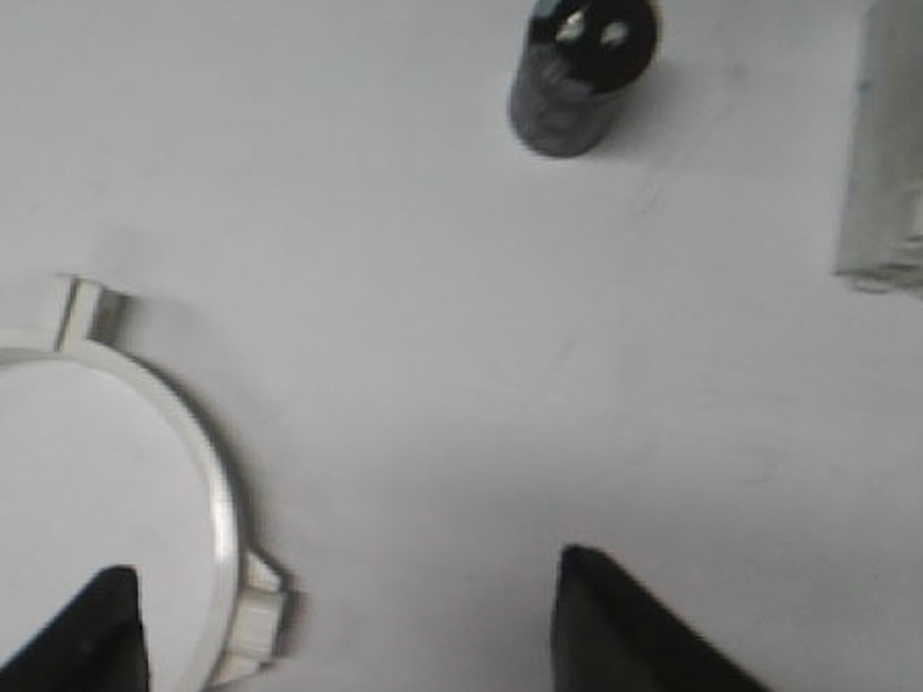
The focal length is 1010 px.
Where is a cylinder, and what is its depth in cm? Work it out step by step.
Position in the image: (584, 58)
Opposite edges: (526, 36), (628, 87)
Size in the image = √((628 − 526)² + (87 − 36)²) = 114 px
Actual size ≈ 2.6 cm
Distance = focal length × actual size ÷ size in the image = 1010 × 2.6 ÷ 114 = 23.0 cm
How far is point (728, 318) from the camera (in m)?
0.274
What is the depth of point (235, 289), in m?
0.280
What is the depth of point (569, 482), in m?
0.270
